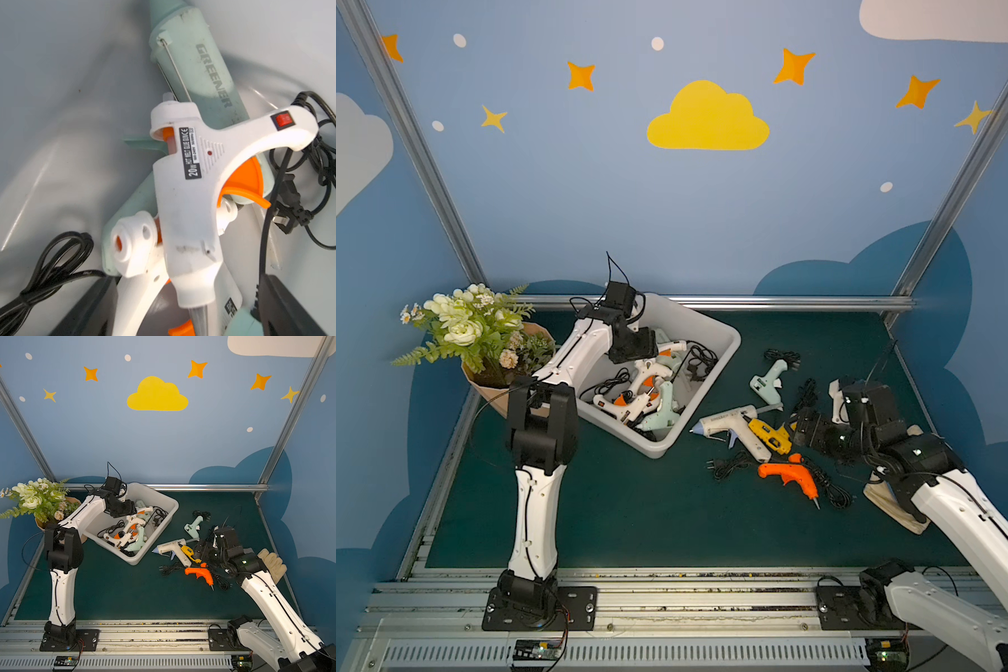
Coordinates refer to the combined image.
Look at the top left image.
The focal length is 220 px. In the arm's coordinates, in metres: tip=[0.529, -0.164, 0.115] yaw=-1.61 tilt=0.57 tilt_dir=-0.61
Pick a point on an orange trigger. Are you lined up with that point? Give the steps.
Orange trigger: at (244, 180)
Where the gripper would land: (177, 256)
Gap right in the picture ≈ 0.047 m
Gap up in the picture ≈ 0.033 m
Picture right, in the arm's axes = (cos(yaw), sin(yaw)) = (cos(-1.61), sin(-1.61)) = (-0.039, -0.999)
Picture up, in the arm's axes = (-sin(yaw), cos(yaw)) = (0.999, -0.039)
Move = gap right × picture right + gap up × picture up = 0.047 × (-0.039, -0.999) + 0.033 × (0.999, -0.039) = (0.031, -0.048) m
New position = tip + move = (0.529, -0.164) + (0.031, -0.048) = (0.560, -0.212) m
Length of the move = √(0.031² + (-0.048)²) = 0.057 m
Lined up (within 0.02 m)? 0.057 ≥ 0.02, so no
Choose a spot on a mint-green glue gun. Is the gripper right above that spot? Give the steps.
Mint-green glue gun: at (196, 67)
Where the gripper would land: (177, 256)
Gap right in the picture ≈ 0.020 m
Gap up in the picture ≈ 0.102 m
Picture right, in the arm's axes = (cos(yaw), sin(yaw)) = (cos(-1.61), sin(-1.61)) = (-0.039, -0.999)
Picture up, in the arm's axes = (-sin(yaw), cos(yaw)) = (0.999, -0.039)
Move = gap right × picture right + gap up × picture up = 0.020 × (-0.039, -0.999) + 0.102 × (0.999, -0.039) = (0.101, -0.024) m
New position = tip + move = (0.529, -0.164) + (0.101, -0.024) = (0.630, -0.188) m
Length of the move = √(0.101² + (-0.024)²) = 0.104 m
Lined up (within 0.02 m)? 0.104 ≥ 0.02, so no
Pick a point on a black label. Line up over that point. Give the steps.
Black label: at (191, 153)
Where the gripper would land: (177, 256)
Gap right in the picture ≈ 0.012 m
Gap up in the picture ≈ 0.050 m
Picture right, in the arm's axes = (cos(yaw), sin(yaw)) = (cos(-1.61), sin(-1.61)) = (-0.039, -0.999)
Picture up, in the arm's axes = (-sin(yaw), cos(yaw)) = (0.999, -0.039)
Move = gap right × picture right + gap up × picture up = 0.012 × (-0.039, -0.999) + 0.050 × (0.999, -0.039) = (0.049, -0.014) m
New position = tip + move = (0.529, -0.164) + (0.049, -0.014) = (0.578, -0.178) m
Length of the move = √(0.049² + (-0.014)²) = 0.051 m
Lined up to begin with (within 0.02 m)? 0.051 ≥ 0.02, so no
